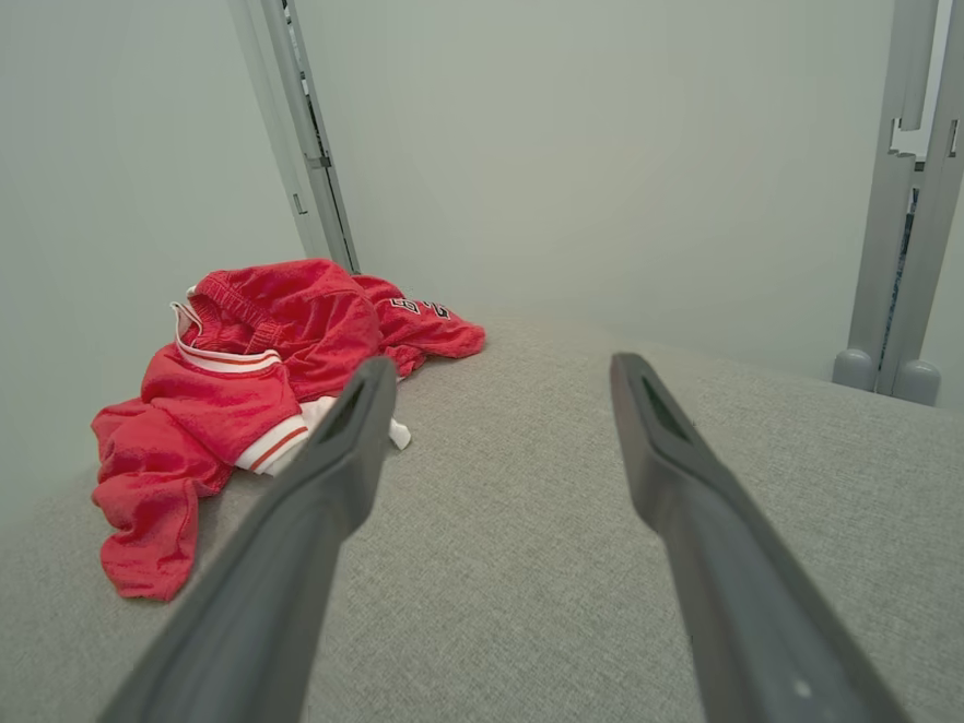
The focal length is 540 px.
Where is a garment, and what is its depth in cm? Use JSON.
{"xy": [286, 322], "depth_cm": 44.3}
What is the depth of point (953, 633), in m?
0.205
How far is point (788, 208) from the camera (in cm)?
63.4
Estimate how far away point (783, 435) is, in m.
0.331
